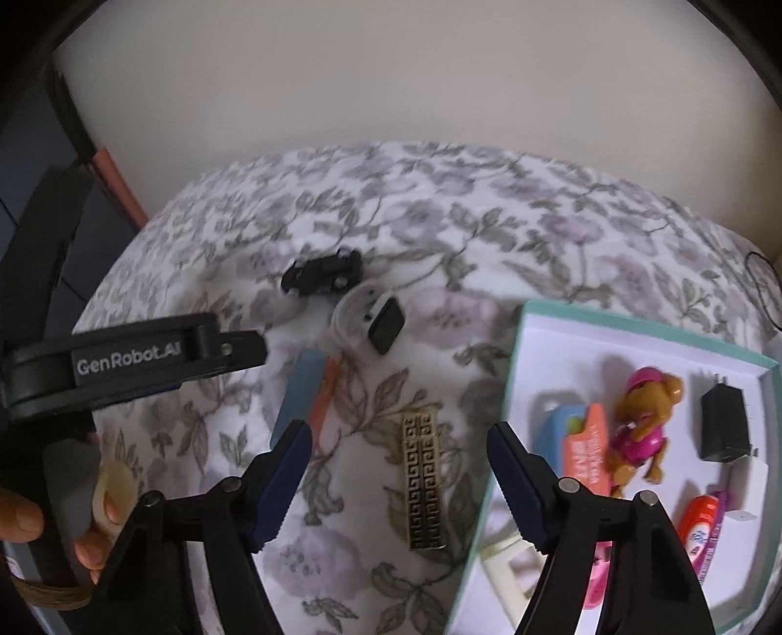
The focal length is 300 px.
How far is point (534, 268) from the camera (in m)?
0.22
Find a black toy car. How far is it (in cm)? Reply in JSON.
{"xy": [323, 276], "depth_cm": 22.9}
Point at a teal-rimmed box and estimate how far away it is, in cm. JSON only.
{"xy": [530, 366], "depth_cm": 18.0}
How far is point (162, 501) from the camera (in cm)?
5.8
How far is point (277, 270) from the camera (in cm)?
27.7
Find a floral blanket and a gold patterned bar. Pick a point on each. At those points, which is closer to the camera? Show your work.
Floral blanket: pixel (440, 205), depth ≈ 28.0 cm
Gold patterned bar: pixel (424, 481), depth ≈ 14.9 cm
Depths: 14.9 < 28.0
Answer: gold patterned bar
